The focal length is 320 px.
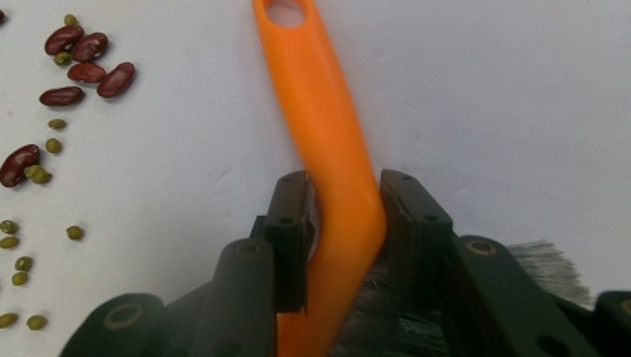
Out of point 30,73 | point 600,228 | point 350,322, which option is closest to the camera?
point 350,322

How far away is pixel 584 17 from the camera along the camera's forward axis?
0.12 meters

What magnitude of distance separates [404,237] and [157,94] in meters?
0.10

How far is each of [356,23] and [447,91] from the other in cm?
4.4

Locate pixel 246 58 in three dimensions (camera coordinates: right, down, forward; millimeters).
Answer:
(-26, -46, 124)

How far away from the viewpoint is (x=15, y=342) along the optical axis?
102mm

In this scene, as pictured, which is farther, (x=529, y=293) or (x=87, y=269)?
(x=87, y=269)

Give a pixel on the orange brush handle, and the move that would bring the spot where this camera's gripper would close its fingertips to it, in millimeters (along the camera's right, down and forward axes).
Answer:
(328,127), offset (-5, -20, -28)

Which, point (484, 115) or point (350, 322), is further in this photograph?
point (484, 115)

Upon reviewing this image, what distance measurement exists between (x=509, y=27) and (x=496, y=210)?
73mm

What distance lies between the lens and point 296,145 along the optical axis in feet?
0.30

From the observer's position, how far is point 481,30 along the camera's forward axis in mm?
124

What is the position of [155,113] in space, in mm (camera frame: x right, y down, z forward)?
(-59, -24, 120)

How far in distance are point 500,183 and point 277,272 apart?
0.08 m

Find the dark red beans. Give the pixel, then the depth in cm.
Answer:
[82, 63], 12.4 cm

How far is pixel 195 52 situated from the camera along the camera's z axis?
0.411 ft

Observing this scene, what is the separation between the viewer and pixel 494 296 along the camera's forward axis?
53 mm

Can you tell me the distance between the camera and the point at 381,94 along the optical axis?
119 millimetres

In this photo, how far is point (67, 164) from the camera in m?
0.12
